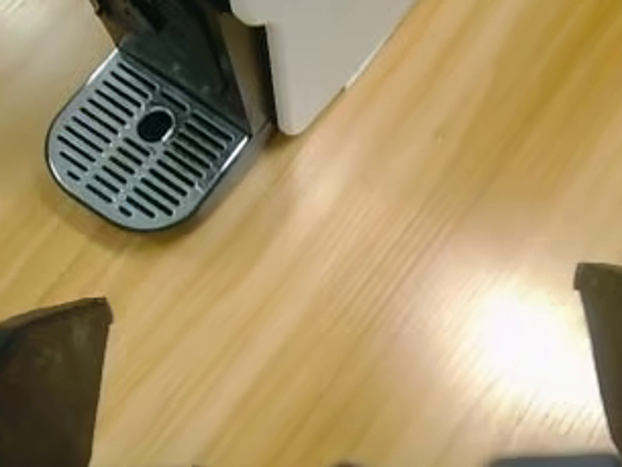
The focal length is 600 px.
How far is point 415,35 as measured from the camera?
1.204ft

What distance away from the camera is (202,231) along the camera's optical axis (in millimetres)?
326

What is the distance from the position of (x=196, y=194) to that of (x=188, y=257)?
36mm

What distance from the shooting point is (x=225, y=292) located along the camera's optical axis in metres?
0.315

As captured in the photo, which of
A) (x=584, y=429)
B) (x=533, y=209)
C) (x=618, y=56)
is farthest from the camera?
(x=618, y=56)

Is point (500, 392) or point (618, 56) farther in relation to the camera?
point (618, 56)

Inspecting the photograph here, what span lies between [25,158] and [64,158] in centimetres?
4.2

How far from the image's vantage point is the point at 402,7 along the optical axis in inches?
14.13

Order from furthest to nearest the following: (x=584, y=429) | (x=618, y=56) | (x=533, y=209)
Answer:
(x=618, y=56) > (x=533, y=209) > (x=584, y=429)

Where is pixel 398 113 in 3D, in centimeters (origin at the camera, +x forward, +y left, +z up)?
(35.0, -4.9, 6.5)

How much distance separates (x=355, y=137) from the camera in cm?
34.5

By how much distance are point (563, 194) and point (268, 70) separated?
171 millimetres

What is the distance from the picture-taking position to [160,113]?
31.8 cm

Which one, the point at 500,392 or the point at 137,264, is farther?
the point at 137,264

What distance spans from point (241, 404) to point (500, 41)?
25.0cm

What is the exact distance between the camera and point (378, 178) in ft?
1.106

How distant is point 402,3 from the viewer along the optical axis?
35.7 centimetres

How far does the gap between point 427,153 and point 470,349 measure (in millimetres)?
110

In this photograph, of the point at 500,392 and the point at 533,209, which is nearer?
the point at 500,392

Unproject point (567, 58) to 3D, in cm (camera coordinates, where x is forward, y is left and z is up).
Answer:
(36.2, -14.7, 9.8)

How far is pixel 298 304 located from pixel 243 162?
7.7cm

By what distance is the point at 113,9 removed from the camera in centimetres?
28.6

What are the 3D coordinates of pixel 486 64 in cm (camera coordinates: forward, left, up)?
(36.1, -9.9, 9.4)
